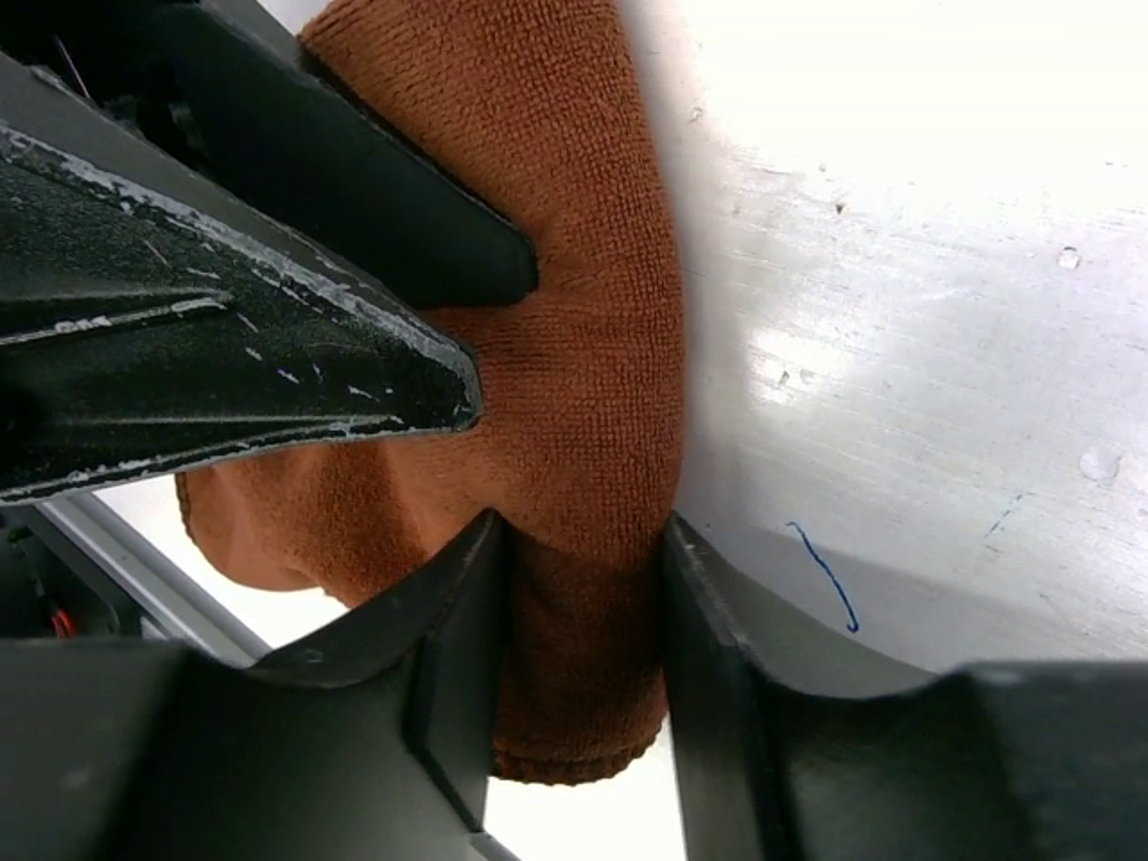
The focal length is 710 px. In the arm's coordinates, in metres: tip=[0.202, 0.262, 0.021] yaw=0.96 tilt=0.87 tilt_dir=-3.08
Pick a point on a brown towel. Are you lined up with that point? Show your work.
Brown towel: at (515, 90)
Where the gripper would land, going straight down: (581, 526)
Error right in the picture ≈ 0.001 m
Error up in the picture ≈ 0.082 m
Picture right, in the arm's axes = (cos(yaw), sin(yaw)) = (cos(0.96), sin(0.96)) = (0.574, 0.819)
Picture up, in the arm's axes = (-sin(yaw), cos(yaw)) = (-0.819, 0.574)
Move = error right × picture right + error up × picture up = 0.001 × (0.574, 0.819) + 0.082 × (-0.819, 0.574) = (-0.067, 0.048) m
Target = tip + move = (0.202, 0.262) + (-0.067, 0.048) = (0.135, 0.310) m
Length of the move = √((-0.067)² + 0.048²) = 0.082 m
Lined up (within 0.02 m)? 0.082 ≥ 0.02, so no
